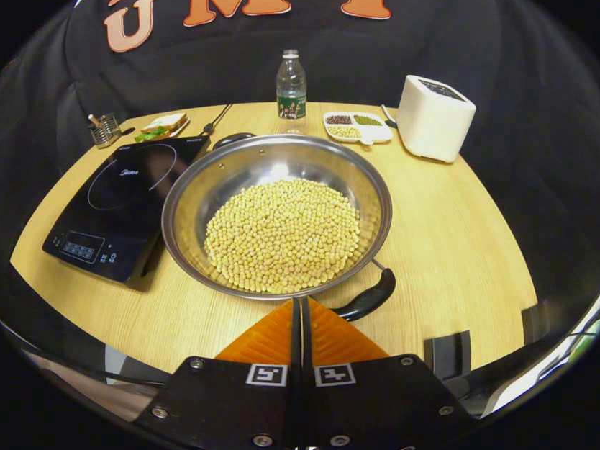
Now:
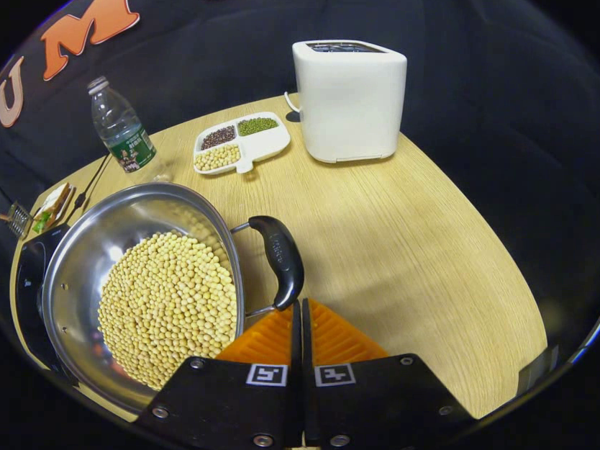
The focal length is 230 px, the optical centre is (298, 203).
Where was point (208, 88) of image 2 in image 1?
[326, 84]
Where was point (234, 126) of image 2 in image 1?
[350, 116]
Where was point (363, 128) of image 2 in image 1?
[440, 141]
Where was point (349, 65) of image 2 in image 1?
[445, 104]
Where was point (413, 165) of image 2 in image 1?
[464, 173]
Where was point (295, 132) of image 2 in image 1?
[393, 133]
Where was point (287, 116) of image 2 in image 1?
[385, 121]
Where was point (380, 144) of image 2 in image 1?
[448, 154]
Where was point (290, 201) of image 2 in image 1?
[389, 173]
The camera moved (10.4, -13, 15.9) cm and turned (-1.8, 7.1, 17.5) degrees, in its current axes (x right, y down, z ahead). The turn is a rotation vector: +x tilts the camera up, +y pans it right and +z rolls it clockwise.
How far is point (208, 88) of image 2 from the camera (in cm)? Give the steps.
Match in image 1: (326, 84)
Lens distortion: too large to triangulate
Depth ≈ 50.6 cm
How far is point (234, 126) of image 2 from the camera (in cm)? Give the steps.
Match in image 1: (350, 116)
Lens distortion: too large to triangulate
Depth ≈ 39.5 cm
